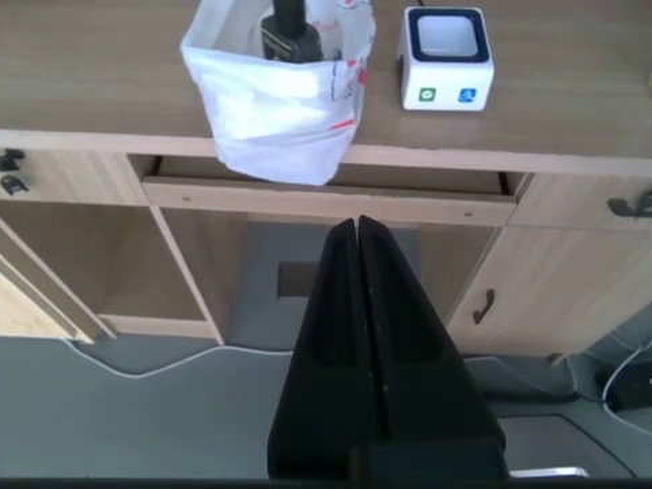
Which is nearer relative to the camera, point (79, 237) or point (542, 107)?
point (542, 107)

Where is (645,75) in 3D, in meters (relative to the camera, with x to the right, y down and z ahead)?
(0.419, -0.222, 0.604)

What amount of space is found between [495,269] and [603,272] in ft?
0.56

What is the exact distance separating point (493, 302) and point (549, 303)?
98 mm

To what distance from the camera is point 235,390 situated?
108.0cm

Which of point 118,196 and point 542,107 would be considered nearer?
point 542,107

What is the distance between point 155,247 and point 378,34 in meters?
0.78

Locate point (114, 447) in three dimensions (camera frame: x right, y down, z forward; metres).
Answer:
(-0.481, 0.463, 0.993)

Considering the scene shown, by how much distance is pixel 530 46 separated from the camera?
636 millimetres

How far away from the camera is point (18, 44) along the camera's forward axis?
61.6 centimetres

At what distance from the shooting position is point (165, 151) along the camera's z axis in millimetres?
526

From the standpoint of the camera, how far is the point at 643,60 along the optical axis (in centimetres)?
62.2

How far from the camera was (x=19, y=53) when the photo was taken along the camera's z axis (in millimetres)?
603

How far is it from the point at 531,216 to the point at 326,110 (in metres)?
0.35

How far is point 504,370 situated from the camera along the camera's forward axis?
111.6 centimetres

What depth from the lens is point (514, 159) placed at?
0.52 metres

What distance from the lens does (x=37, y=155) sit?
565 mm

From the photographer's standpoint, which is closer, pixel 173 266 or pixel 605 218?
pixel 605 218

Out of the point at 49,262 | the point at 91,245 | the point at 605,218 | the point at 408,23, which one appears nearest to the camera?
the point at 408,23

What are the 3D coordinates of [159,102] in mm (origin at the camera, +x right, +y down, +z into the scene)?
(-205, -174, 548)

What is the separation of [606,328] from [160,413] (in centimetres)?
98.9

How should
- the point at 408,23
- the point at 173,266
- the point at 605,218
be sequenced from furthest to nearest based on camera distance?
the point at 173,266 → the point at 605,218 → the point at 408,23

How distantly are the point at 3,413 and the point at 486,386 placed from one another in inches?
45.63
